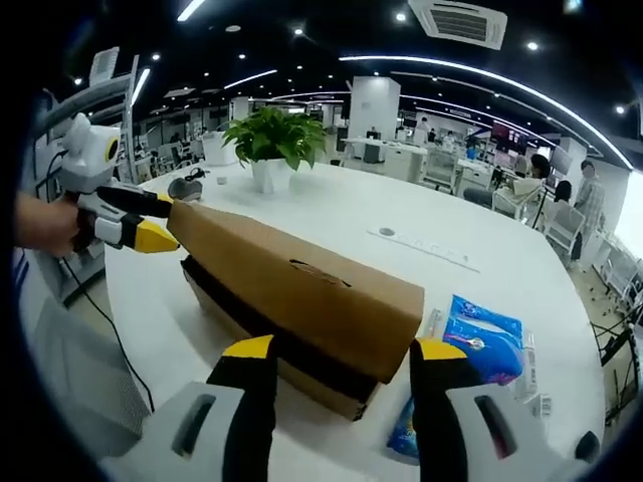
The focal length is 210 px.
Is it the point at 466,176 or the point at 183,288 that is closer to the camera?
the point at 183,288

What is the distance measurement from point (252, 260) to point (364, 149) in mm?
5004

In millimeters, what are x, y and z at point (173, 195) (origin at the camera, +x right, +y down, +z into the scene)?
(-601, -183, 584)

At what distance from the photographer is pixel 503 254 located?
0.483 meters

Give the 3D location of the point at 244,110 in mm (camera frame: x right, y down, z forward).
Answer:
(-3165, -4563, 5606)

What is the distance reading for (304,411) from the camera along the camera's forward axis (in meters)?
0.179

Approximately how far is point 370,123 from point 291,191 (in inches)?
206.42

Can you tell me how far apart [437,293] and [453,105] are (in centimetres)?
708.0

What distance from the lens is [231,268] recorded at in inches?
5.15

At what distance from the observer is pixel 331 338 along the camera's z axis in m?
0.099

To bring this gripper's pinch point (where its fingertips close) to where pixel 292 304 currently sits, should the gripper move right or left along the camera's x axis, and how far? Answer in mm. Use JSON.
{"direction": "left", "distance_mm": 35}

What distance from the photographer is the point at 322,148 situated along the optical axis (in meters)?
0.642

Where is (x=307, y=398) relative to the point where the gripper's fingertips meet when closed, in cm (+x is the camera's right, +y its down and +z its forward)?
(-4.5, 11.8, 6.6)

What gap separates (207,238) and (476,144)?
6540mm

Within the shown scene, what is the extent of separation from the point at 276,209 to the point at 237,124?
0.352 m

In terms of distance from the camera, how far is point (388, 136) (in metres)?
5.034

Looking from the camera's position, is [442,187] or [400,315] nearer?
[400,315]

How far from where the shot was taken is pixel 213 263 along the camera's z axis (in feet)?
0.480

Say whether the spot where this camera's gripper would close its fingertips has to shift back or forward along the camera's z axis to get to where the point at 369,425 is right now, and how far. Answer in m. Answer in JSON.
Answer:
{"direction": "forward", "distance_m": 0.039}

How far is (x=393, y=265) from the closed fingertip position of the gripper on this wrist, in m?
0.304

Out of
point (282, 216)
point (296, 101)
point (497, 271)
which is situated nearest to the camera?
point (497, 271)

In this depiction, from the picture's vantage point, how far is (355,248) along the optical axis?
45.8 centimetres

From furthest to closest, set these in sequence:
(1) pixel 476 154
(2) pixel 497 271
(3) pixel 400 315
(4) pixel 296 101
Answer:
(4) pixel 296 101
(1) pixel 476 154
(2) pixel 497 271
(3) pixel 400 315

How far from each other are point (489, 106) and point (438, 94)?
1.650 m

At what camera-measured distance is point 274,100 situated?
5.791m

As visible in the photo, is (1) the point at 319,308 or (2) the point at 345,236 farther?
(2) the point at 345,236

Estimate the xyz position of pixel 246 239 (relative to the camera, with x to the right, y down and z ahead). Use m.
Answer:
(-0.059, -0.004, 0.129)
